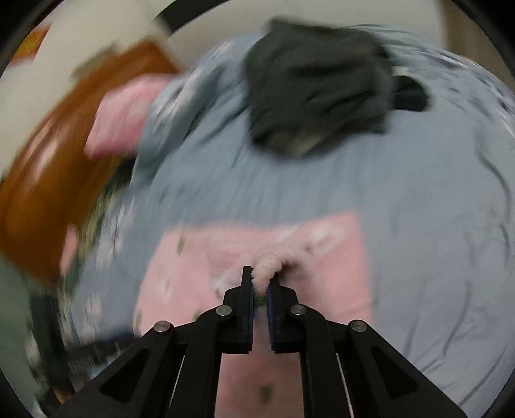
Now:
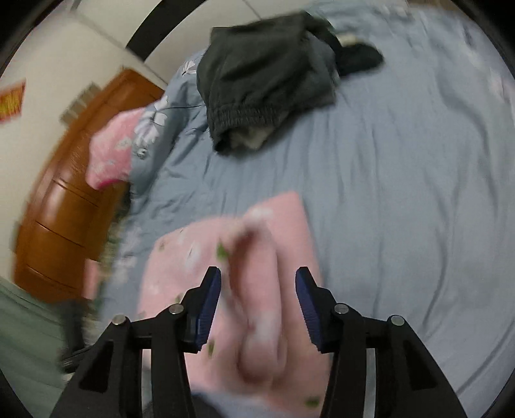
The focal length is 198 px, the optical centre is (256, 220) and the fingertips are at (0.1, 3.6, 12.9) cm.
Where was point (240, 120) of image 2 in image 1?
[297, 121]
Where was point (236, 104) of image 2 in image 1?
[297, 102]
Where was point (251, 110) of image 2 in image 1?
[311, 113]
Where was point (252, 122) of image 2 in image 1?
[308, 126]
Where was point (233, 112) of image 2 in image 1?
[291, 110]
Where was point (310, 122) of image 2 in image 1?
[362, 144]
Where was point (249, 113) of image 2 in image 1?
[309, 116]
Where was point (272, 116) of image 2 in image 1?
[327, 126]
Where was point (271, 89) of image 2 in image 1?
[339, 99]
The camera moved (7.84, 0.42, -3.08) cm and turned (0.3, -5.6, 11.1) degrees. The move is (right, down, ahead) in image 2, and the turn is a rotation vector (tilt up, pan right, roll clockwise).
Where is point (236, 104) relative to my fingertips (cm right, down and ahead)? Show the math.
Match in image 1: (297, 102)
Lens distortion: too large to triangulate
Depth by eye: about 26.2 cm
Right of the camera: about -2.9 cm
Down from the camera: about -17.8 cm
From the fingertips = (right, down, depth) - fingertips = (-2.9, -17.8, 26.2) - (0.1, 3.6, 12.9) = (-3.0, -21.4, 13.3) cm
Would closing now pinch that exact spot? no
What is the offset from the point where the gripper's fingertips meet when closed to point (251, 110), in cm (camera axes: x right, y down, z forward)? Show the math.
Match in image 1: (311, 113)
Lens distortion: too large to triangulate
Depth by eye: about 26.2 cm
Right of the camera: about -0.7 cm
Down from the camera: about -16.5 cm
From the fingertips = (right, down, depth) - fingertips = (-0.7, -16.5, 26.2) - (0.1, 3.6, 12.9) = (-0.8, -20.1, 13.3) cm
Would closing now pinch that exact spot? no
